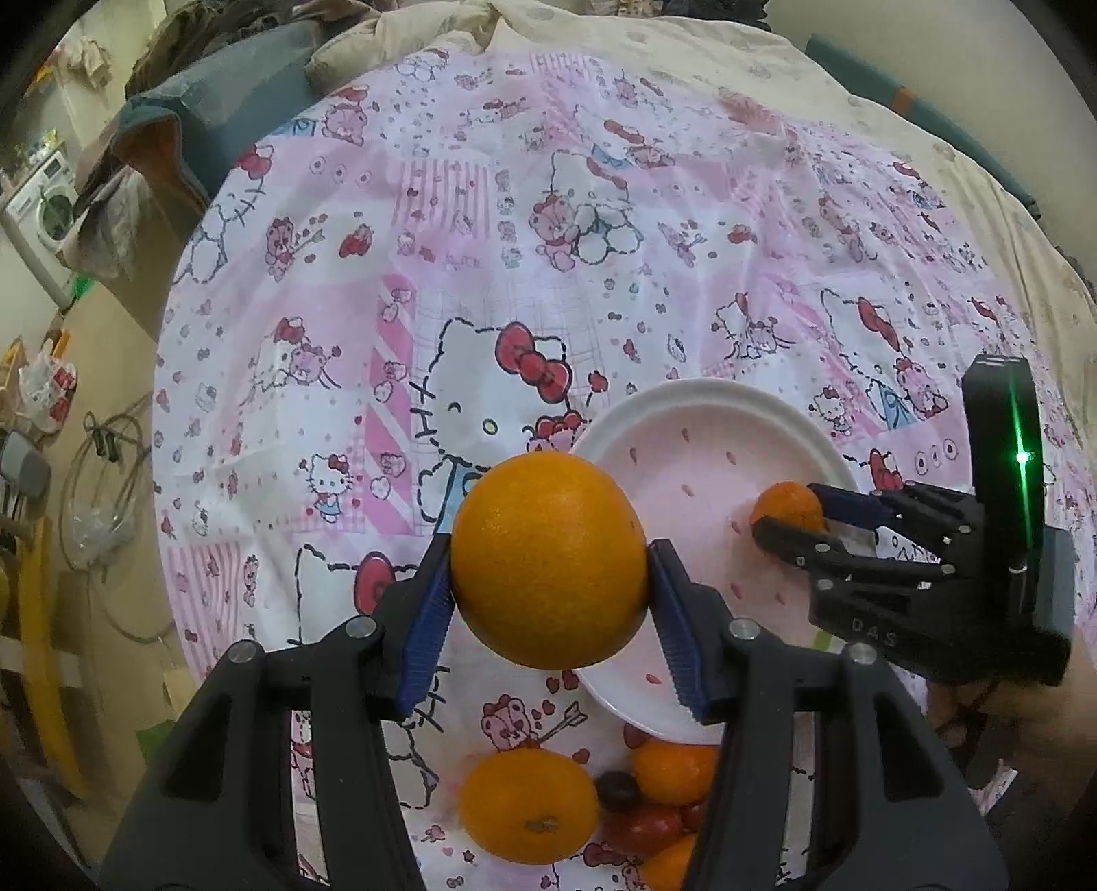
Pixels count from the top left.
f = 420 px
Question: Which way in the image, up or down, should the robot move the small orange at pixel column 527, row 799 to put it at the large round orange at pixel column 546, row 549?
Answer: Up.

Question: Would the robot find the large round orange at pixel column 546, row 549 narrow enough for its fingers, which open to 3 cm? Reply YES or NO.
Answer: NO.

